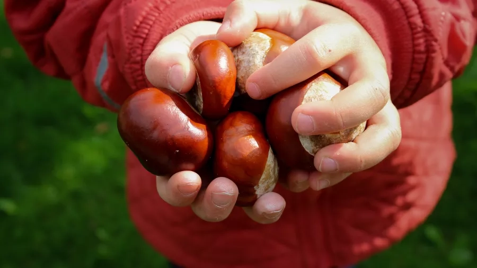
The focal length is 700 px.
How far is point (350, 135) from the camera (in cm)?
22.5
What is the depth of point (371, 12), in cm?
24.5
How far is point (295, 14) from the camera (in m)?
0.247
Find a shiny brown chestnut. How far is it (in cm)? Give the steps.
Location: (285, 132)
Edge pixels: (285, 164), (325, 72)
Span in pixels = √((325 − 285)² + (164 − 72)²) = 100 px
Physical span ≈ 3.2 cm
Depth = focal length × physical span ÷ span in pixels = 700 × 3.2 ÷ 100 = 22.4 cm
